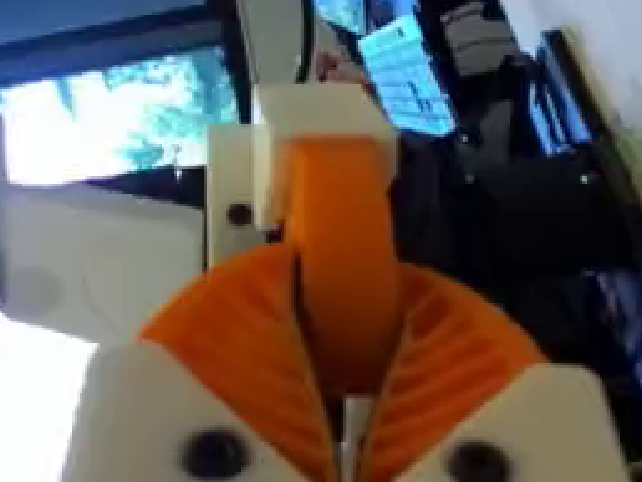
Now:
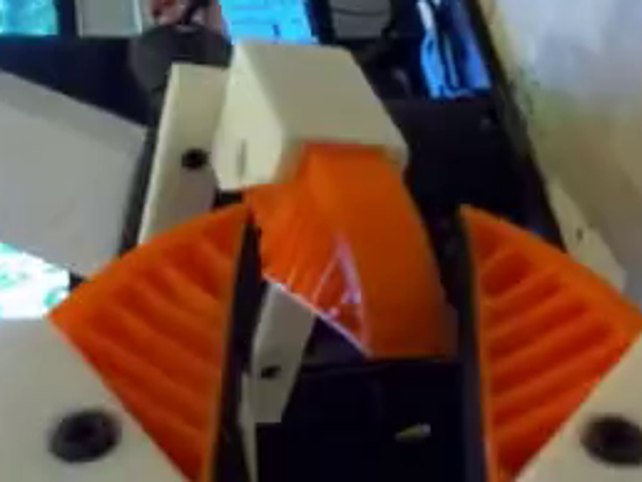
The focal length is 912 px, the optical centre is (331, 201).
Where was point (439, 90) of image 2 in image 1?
[551, 148]
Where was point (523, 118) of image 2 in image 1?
[626, 167]
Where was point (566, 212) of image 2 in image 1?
out of view
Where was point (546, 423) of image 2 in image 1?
on the gripper
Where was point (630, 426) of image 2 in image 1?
on the gripper
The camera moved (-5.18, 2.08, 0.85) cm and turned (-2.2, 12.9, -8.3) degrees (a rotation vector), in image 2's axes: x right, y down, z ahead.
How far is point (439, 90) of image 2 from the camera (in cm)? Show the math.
In image 1: (551, 148)
Lens distortion: small
With the camera's turn undone = (551, 148) rotated by (2.2, -12.9, 8.3) degrees = (350, 132)
Shift in x = 350 - 439 = -89 px
Pixels from centre = 350 - 331 = 19 px
Depth = (focal length · move right - pixels from centre · move ahead) / shift = (912 · (-5.18) - 19 · 0.85) / (-89) = (-4724.16 - 16.15) / (-89) = -4740.31 / (-89) = 53.3 cm
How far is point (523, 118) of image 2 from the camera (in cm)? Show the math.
In image 1: (626, 167)
Lens distortion: small
With the camera's turn undone = (626, 167) rotated by (2.2, -12.9, 8.3) degrees = (416, 161)
Shift in x = 416 - 523 = -107 px
Pixels from centre = 416 - 331 = 85 px
Depth = (focal length · move right - pixels from centre · move ahead) / shift = (912 · (-5.18) - 85 · 0.85) / (-107) = (-4724.16 - 72.25) / (-107) = -4796.41 / (-107) = 44.8 cm
